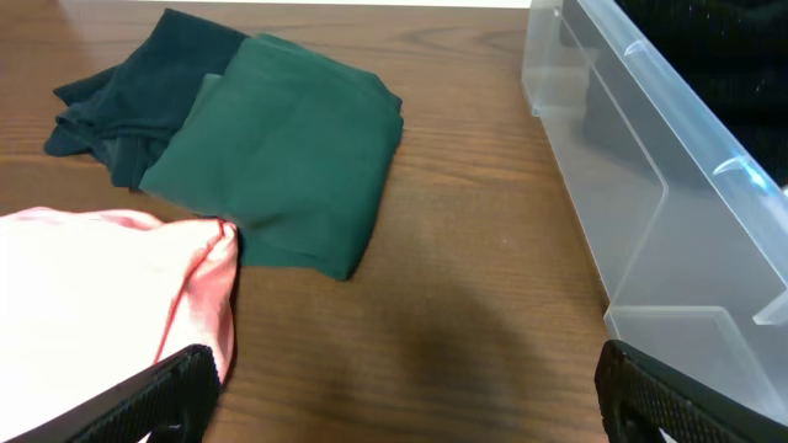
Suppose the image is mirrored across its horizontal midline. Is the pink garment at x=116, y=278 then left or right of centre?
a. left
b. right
a

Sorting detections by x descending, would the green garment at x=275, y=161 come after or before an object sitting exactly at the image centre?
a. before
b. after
b

